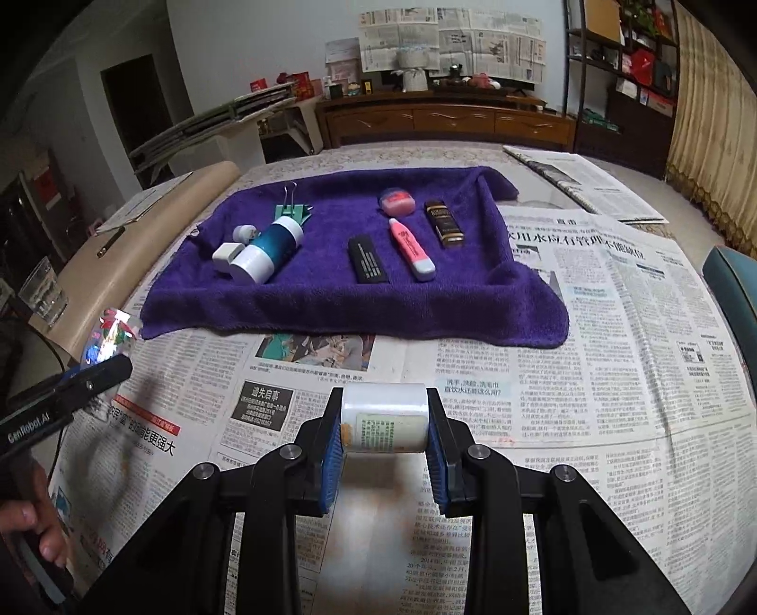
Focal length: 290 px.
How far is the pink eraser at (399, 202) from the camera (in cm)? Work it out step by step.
Real size ≈ 3.5 cm
Opposite edges: (381, 209), (413, 198)
Size in the image = sqrt((413 - 381)^2 + (209 - 198)^2) = 34 px
Depth = focal length * real size / size in the image = 290 * 3.5 / 34 = 29.9 cm
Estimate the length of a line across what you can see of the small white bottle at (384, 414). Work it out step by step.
Real size ≈ 2.6 cm
Opposite edges: (384, 383), (384, 453)
Size in the image = 453 - 383 = 70 px
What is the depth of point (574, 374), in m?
0.17
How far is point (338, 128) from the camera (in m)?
1.74
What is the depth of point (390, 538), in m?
0.12
